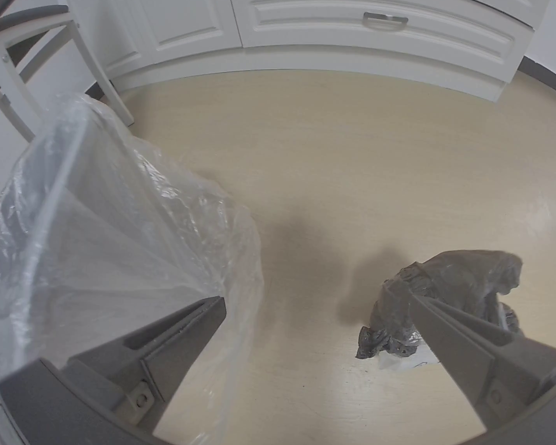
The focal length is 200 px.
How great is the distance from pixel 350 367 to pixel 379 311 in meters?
0.111

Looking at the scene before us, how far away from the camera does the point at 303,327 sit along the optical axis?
0.243m

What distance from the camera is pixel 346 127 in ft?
1.198

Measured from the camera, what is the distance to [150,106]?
58.4cm

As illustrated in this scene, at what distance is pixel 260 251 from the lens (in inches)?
11.56

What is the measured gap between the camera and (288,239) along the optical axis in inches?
11.64

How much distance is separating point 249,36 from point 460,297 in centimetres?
70.0

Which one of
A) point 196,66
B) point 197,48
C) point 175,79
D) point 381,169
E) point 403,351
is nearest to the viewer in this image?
point 403,351

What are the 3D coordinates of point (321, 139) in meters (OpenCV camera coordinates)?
(0.081, -0.161, 0.363)

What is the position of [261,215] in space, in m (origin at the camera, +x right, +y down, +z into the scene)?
(-0.026, -0.011, 0.321)

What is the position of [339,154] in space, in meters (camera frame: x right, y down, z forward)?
(0.110, -0.122, 0.339)

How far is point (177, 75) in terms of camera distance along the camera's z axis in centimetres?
63.1

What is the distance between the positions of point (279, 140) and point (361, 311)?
332mm

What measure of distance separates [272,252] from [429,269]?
0.206m

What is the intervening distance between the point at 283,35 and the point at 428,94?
426mm

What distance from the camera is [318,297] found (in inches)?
10.02

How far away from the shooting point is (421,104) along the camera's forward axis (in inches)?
14.08

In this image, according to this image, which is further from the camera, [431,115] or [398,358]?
[431,115]

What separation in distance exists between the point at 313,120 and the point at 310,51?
0.263 metres

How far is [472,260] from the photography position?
0.098 m

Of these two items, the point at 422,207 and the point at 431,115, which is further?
the point at 431,115

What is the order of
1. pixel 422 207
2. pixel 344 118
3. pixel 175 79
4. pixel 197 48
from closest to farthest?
pixel 422 207 < pixel 344 118 < pixel 197 48 < pixel 175 79

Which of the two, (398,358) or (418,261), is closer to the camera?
(398,358)
